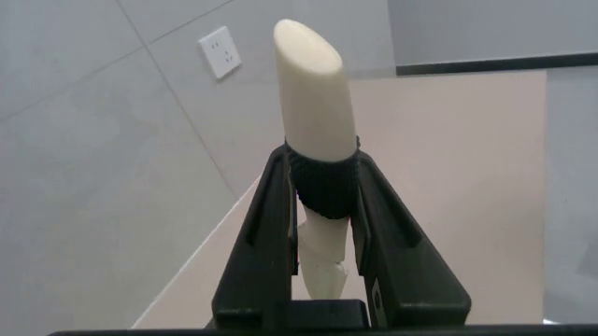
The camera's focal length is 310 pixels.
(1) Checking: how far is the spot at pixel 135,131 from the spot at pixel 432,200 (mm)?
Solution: Estimated: 575 mm.
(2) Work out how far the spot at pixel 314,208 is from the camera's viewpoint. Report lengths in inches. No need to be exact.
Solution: Looks like 4 in.
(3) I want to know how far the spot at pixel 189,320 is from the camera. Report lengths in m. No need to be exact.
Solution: I'd estimate 0.55 m.
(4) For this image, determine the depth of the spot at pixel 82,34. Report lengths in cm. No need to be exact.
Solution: Its depth is about 46 cm.
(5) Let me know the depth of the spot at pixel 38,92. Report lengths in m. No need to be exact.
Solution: Looks like 0.43 m.
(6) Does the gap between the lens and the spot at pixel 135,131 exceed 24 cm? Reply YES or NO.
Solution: YES
